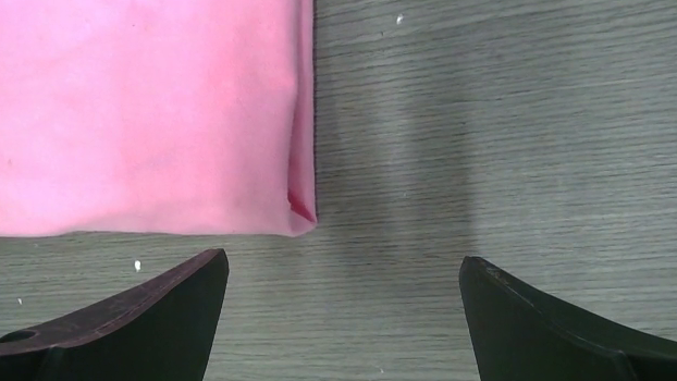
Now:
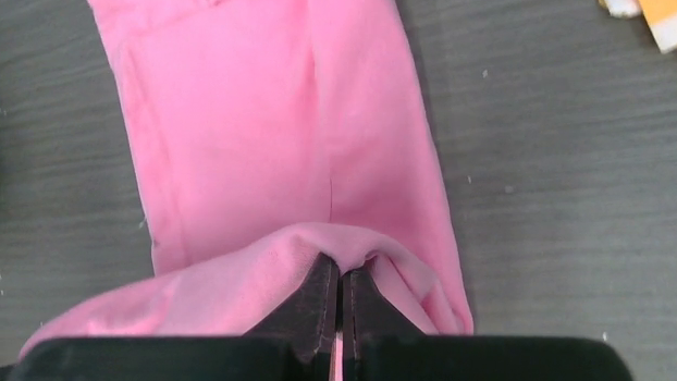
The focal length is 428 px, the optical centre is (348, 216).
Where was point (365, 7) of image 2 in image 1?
out of view
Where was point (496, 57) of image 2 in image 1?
out of view
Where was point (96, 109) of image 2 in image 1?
out of view
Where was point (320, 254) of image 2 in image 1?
moved
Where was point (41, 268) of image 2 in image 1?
out of view
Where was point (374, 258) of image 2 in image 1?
moved
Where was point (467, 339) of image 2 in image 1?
on the gripper
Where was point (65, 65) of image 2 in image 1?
out of view
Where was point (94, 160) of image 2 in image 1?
out of view
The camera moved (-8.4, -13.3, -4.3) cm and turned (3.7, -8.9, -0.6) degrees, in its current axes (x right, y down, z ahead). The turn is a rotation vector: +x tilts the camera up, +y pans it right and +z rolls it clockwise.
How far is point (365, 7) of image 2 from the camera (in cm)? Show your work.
Same point in image 1: out of view, so can't triangulate
Estimated depth ≈ 21.4 cm
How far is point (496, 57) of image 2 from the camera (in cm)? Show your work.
Same point in image 1: out of view, so can't triangulate
Estimated depth ≈ 22.6 cm
